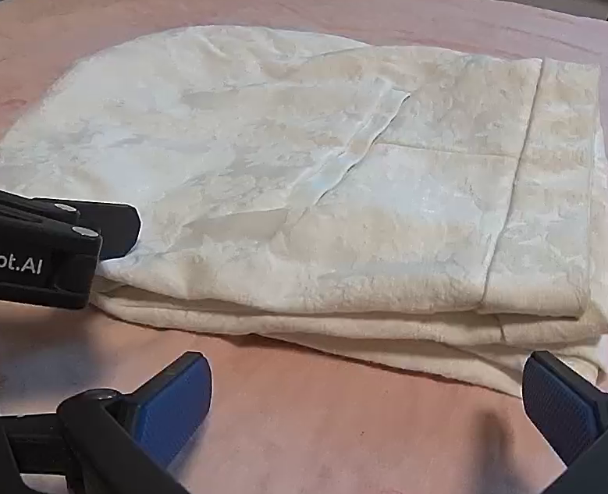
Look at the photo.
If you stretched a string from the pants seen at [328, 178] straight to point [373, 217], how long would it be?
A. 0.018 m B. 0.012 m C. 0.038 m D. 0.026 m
C
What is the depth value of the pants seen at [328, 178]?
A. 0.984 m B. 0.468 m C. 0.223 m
C
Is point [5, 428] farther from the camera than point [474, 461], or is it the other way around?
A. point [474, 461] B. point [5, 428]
A
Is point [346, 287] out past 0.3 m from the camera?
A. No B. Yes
A
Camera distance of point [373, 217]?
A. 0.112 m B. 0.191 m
B
